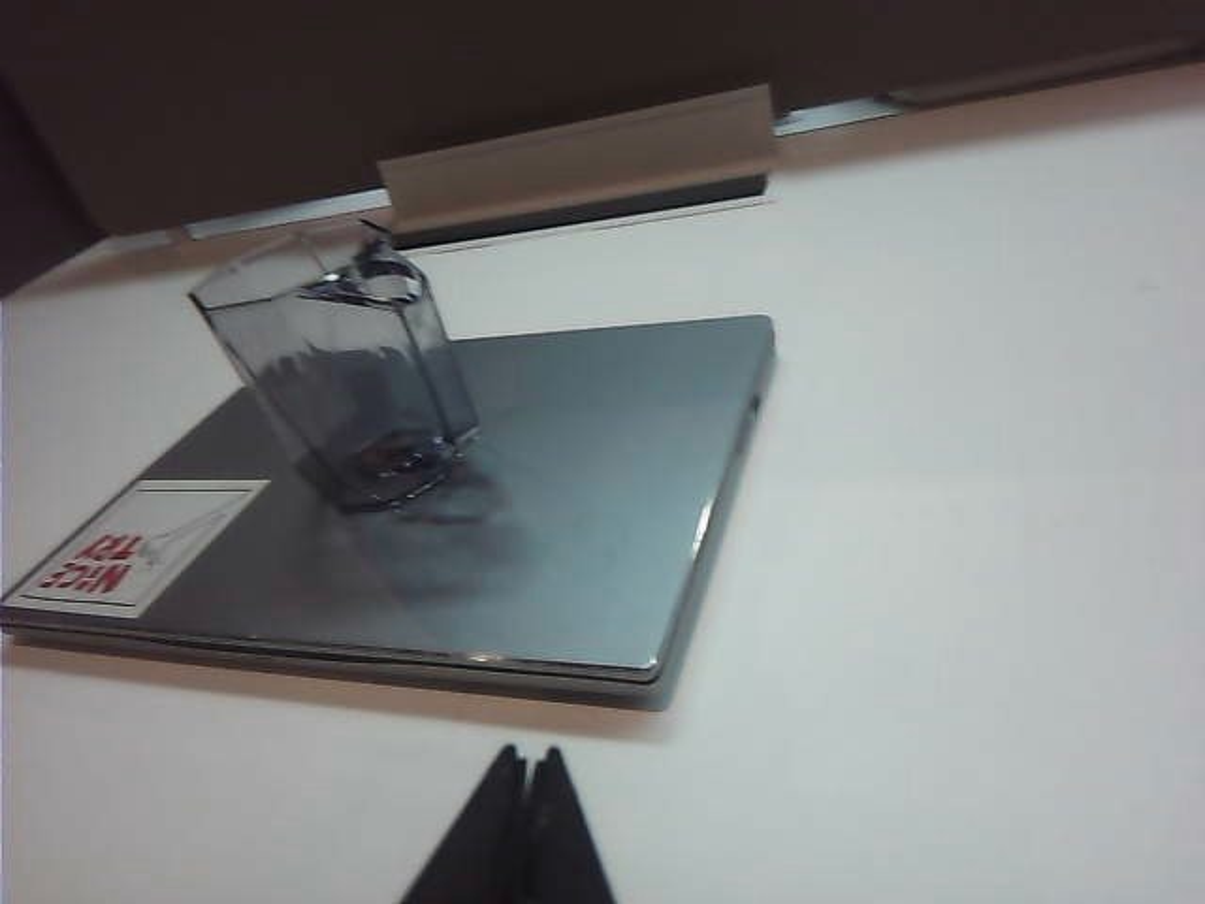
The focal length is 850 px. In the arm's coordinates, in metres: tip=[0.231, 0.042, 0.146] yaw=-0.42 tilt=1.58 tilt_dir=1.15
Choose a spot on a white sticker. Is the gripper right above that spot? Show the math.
White sticker: at (123, 560)
Going straight down, the gripper lands: below the picture
Error right in the picture ≈ -0.252 m
Error up in the picture ≈ 0.241 m
Picture right, in the arm's axes = (cos(yaw), sin(yaw)) = (cos(-0.42), sin(-0.42)) = (0.913, -0.408)
Picture up, in the arm's axes = (-sin(yaw), cos(yaw)) = (0.408, 0.913)
Move = error right * picture right + error up * picture up = -0.252 * (0.913, -0.408) + 0.241 * (0.408, 0.913) = (-0.132, 0.323) m
Goal = tip + move = (0.231, 0.042) + (-0.132, 0.323) = (0.099, 0.365) m
Length of the move = sqrt((-0.132)^2 + 0.323^2) = 0.349 m
Lined up (within 0.02 m)? 0.349 >= 0.02, so no
